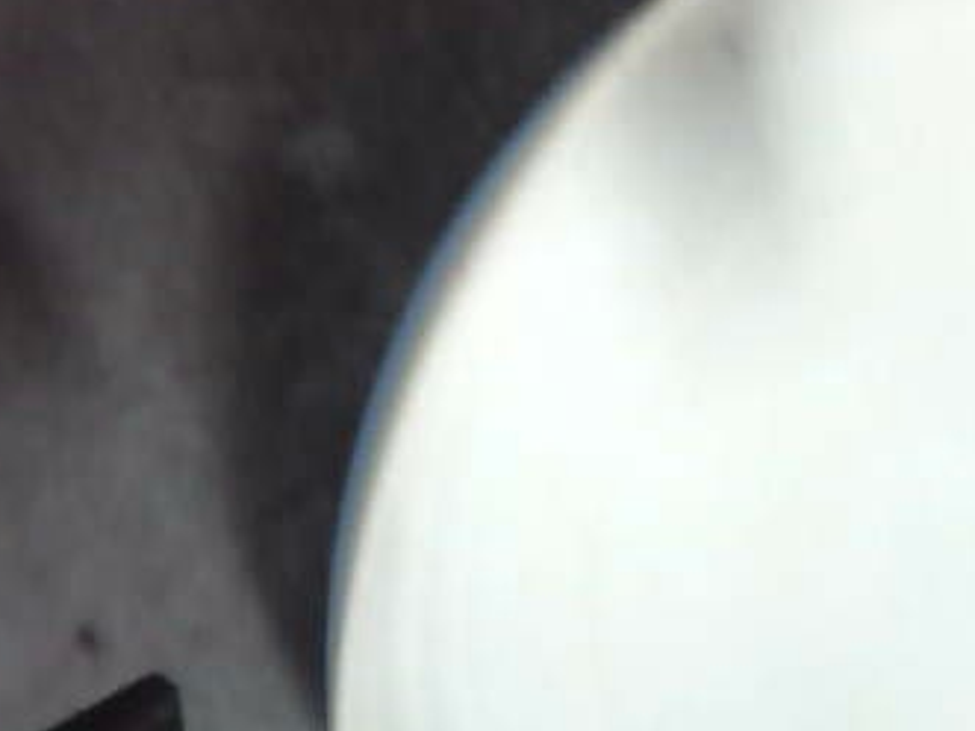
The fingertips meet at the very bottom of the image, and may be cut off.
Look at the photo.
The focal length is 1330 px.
For the fingers to line up with the white plate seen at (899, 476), the hand should shift 3.3 cm right.
Relative to the camera, the white plate sits at a depth of 21.0 cm.
